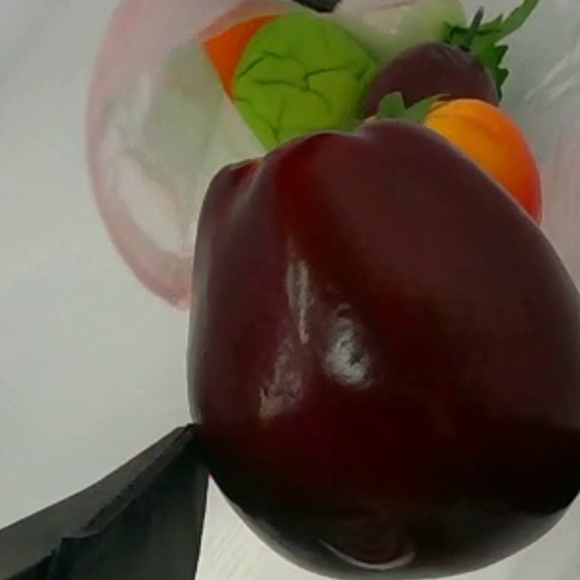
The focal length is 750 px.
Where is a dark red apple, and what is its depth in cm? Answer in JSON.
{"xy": [393, 356], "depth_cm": 10.7}
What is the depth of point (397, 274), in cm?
10.8
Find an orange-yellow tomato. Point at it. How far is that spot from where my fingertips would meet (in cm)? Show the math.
Where the fingertips would meet: pixel (395, 448), depth ≈ 14.9 cm
Orange-yellow tomato: pixel (475, 127), depth ≈ 24.8 cm
Ahead = object depth − fingertip depth = 24.8 − 14.9 = 9.9 cm
Right of the fingertips ≈ 2.5 cm
Down from the fingertips ≈ -9.3 cm
Straight-line distance = √(ahead² + right² + down²) = √(9.9² + 2.5² + (-9.3)²) = 13.8 cm
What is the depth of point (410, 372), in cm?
10.7
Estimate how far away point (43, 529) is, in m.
0.09
